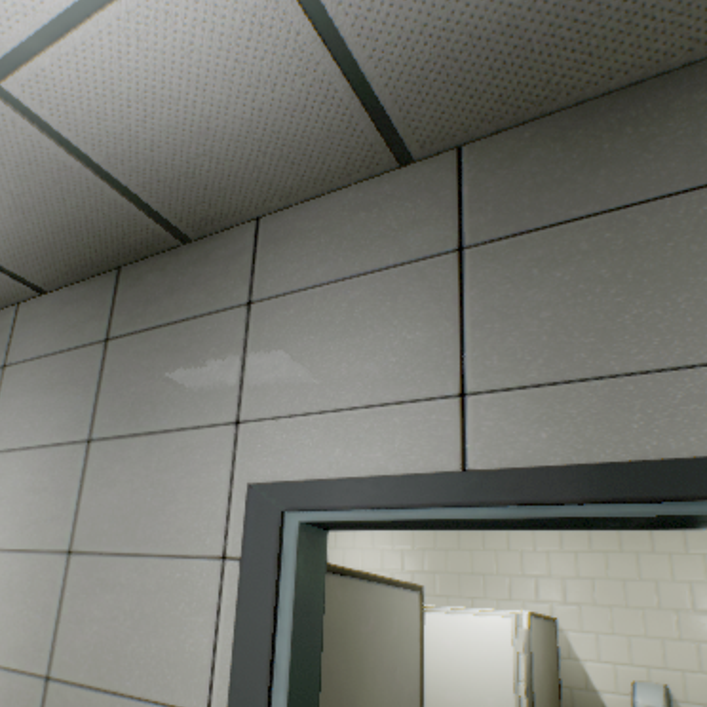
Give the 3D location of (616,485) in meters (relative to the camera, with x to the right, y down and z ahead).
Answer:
(0.62, 0.33, 1.55)

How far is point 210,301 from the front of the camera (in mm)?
2481

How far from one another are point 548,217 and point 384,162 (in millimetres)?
602

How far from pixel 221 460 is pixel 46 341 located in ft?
4.68

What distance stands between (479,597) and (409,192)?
525 cm

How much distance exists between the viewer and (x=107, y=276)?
2.88m

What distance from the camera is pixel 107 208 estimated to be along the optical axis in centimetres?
243

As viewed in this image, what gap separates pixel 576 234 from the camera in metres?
1.89

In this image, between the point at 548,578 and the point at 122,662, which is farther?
the point at 548,578

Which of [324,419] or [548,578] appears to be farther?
[548,578]

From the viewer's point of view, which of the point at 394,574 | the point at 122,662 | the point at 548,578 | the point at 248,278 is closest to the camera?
the point at 122,662

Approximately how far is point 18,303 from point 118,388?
1.14m

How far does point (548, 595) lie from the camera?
20.0 feet

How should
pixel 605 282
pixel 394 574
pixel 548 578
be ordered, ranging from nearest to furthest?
pixel 605 282, pixel 548 578, pixel 394 574

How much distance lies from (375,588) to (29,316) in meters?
2.27

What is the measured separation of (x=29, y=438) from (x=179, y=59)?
1857 millimetres

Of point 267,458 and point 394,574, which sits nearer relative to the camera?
point 267,458

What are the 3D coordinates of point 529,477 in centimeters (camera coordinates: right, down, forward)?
(44, 33, 164)

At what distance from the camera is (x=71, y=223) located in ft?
8.26

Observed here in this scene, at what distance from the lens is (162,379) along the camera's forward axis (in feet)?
7.99

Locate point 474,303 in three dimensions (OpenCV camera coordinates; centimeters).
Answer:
(35, -14, 194)

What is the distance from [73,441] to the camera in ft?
8.36

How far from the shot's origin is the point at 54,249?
8.85 feet
